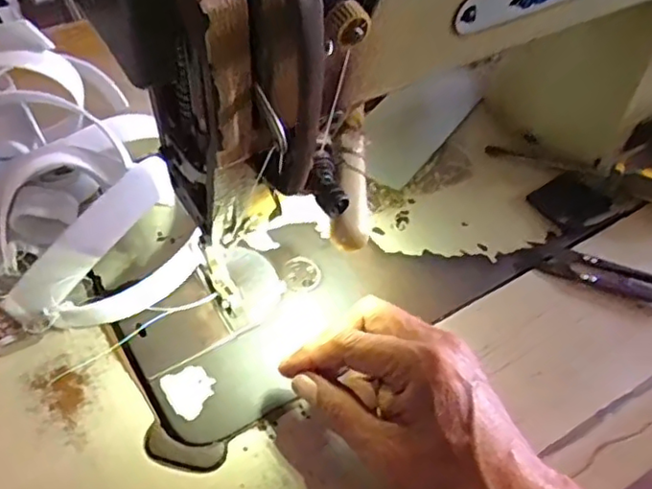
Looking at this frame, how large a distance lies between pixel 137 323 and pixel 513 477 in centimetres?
22.2

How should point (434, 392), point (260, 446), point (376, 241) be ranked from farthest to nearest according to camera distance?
point (376, 241)
point (260, 446)
point (434, 392)

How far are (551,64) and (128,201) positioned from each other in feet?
1.01

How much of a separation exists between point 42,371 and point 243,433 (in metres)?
0.12

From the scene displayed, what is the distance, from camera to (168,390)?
35.5 cm

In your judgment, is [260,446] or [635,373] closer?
[260,446]

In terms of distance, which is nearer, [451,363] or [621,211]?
[451,363]

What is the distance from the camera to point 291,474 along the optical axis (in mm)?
332

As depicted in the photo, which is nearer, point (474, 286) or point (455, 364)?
point (455, 364)

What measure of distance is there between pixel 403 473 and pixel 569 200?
0.26m

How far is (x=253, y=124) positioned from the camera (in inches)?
10.13

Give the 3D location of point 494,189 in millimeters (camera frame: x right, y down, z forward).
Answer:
(120, -39, 464)

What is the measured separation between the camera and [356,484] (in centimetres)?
32.3

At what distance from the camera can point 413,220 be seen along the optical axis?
0.44 metres

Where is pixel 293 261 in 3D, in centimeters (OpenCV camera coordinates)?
(-2.1, 1.1, 41.4)

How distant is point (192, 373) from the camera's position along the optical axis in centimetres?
36.1

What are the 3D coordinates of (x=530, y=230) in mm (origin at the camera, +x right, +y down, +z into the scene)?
(140, -10, 444)

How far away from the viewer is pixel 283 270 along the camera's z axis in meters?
0.41

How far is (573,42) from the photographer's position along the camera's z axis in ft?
1.45

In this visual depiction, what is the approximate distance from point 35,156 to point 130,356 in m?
0.14

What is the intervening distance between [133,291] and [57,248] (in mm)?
49

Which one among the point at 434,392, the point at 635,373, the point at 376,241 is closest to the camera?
the point at 434,392

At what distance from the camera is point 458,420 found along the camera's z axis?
11.30 inches
